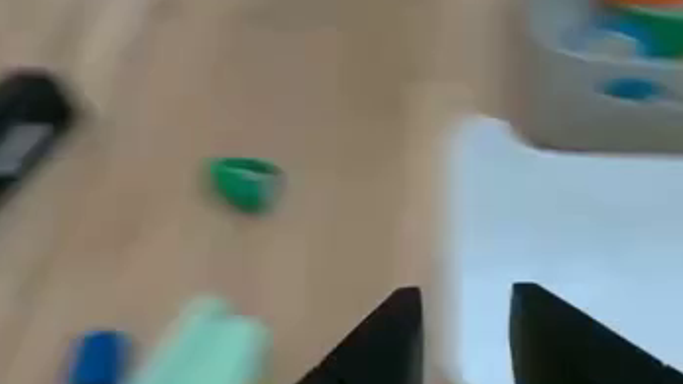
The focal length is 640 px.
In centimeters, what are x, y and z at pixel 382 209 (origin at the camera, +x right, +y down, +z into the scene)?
(2.5, 1.0, 36.9)

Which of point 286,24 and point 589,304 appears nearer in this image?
point 589,304

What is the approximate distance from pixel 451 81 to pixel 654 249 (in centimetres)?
17.1

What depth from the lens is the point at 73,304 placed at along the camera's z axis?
13.58 inches

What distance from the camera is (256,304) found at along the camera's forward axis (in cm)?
33.8

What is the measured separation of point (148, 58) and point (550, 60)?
27.7 centimetres

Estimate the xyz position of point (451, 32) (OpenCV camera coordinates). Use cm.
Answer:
(8.1, -11.5, 45.7)

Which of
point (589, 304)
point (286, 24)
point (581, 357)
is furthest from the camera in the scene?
point (286, 24)

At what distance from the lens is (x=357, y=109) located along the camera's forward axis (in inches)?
16.39

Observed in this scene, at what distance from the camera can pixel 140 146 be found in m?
0.41

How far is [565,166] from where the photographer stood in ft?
1.01

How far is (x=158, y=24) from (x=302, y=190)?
0.19 metres

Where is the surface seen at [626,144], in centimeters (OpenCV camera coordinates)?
(16.5, -2.7, 35.3)

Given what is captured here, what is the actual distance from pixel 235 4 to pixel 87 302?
0.813ft

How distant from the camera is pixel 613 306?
31.9 cm

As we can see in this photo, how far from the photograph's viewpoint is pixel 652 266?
1.088 ft

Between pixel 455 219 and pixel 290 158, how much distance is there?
0.14 meters

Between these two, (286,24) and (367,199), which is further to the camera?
(286,24)

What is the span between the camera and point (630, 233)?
1.099ft

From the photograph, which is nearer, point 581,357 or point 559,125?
point 581,357

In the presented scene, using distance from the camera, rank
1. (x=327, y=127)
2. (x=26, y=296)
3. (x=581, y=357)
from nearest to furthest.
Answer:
1. (x=581, y=357)
2. (x=26, y=296)
3. (x=327, y=127)

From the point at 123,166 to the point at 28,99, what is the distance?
0.06 meters

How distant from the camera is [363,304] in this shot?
334 mm
